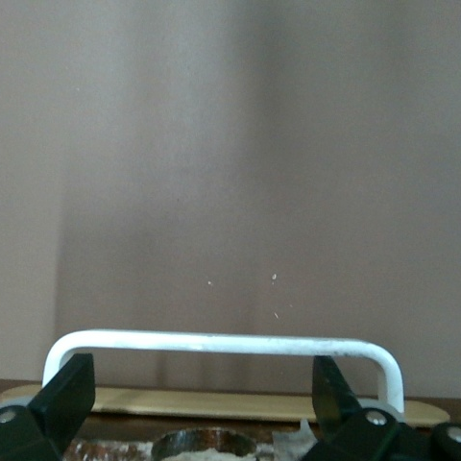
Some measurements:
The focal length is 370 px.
fingertips to the white handle, full move in tool frame pls
Use mm. Format: JSON Count right and down and forward as positive.
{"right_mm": -57, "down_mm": -10, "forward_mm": 17}
